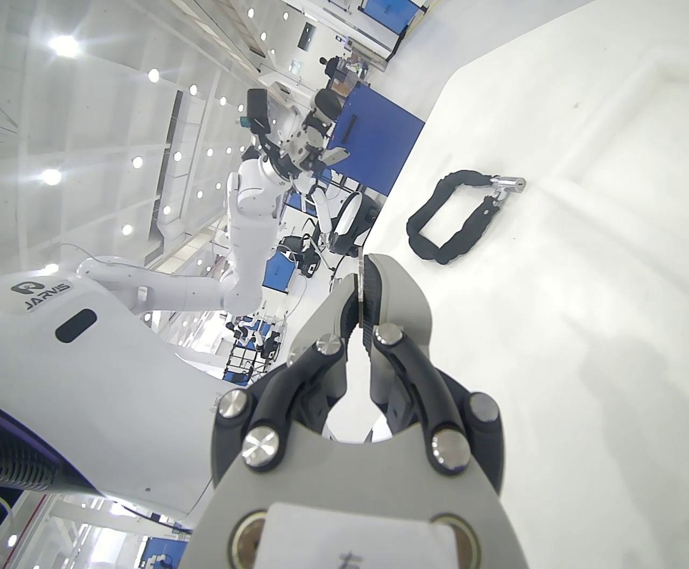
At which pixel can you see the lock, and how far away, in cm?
(457, 179), 46.2 cm

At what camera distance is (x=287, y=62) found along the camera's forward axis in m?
5.665

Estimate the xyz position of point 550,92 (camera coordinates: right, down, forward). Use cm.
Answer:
(28.6, -26.3, 35.4)

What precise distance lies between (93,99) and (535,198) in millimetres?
4550

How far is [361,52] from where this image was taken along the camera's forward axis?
190.13 inches

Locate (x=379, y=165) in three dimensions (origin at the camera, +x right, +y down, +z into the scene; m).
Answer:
(0.147, -0.569, 1.333)

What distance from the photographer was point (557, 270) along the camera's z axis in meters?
0.263

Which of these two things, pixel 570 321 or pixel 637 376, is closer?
pixel 637 376

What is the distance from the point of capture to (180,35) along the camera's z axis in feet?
11.209

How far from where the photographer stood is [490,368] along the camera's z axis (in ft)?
0.945

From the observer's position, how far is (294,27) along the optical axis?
17.410 feet

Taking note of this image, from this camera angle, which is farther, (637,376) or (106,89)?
(106,89)

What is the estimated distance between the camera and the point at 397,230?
64.2cm

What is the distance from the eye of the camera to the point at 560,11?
1281mm

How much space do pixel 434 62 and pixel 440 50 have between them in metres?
0.155

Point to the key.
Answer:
[359, 285]

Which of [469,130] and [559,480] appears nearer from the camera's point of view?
[559,480]

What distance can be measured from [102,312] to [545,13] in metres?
2.477

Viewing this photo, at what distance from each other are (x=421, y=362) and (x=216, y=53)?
20.906ft
